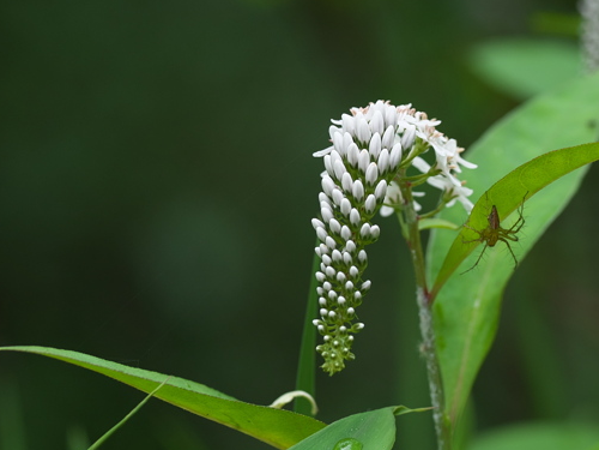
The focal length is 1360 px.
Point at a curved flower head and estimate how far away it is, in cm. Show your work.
Location: (364, 196)
Edge pixels: (324, 369), (406, 105)
Size in pixels = √((406 - 324)² + (369 - 105)²) = 276 px
Actual size ≈ 5.7 cm
Depth = focal length · actual size / size in pixels = 1360 · 5.7 / 276 = 28.1 cm
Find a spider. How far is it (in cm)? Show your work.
Location: (497, 234)
Edge pixels: (464, 270), (526, 198)
Size in pixels = √((526 - 464)² + (270 - 198)²) = 95 px
Actual size ≈ 2.0 cm
Depth = focal length · actual size / size in pixels = 1360 · 2.0 / 95 = 28.6 cm
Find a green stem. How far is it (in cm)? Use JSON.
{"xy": [427, 327], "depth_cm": 29.9}
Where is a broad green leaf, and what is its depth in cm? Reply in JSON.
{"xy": [235, 420], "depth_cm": 27.7}
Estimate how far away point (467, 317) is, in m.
0.326
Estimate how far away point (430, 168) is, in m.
0.300
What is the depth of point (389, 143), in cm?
28.4
